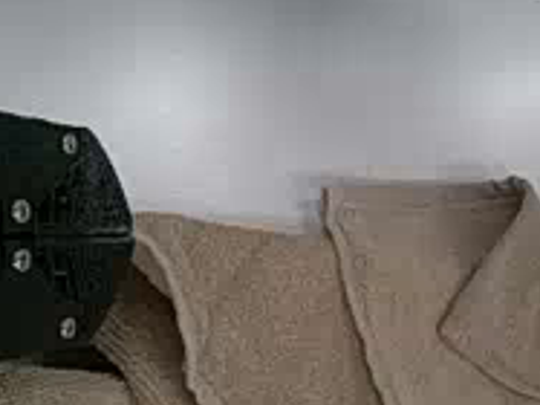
Query: what is distance of the towel near (267, 319) to the camera
[A] 0.286 m
[B] 0.151 m
[C] 1.016 m
[D] 0.539 m
Result: [A]
Query: For this image, is the camera closer to the spot at pixel (399, 345) or not, when compared with the spot at pixel (128, 299)?
[A] No
[B] Yes
Result: [A]
Query: Say the depth of the spot at pixel (503, 256).
[A] 0.376 m
[B] 0.715 m
Result: [A]
Query: Guess how far the spot at pixel (298, 293) is from the lens.
[A] 0.299 m
[B] 0.164 m
Result: [A]
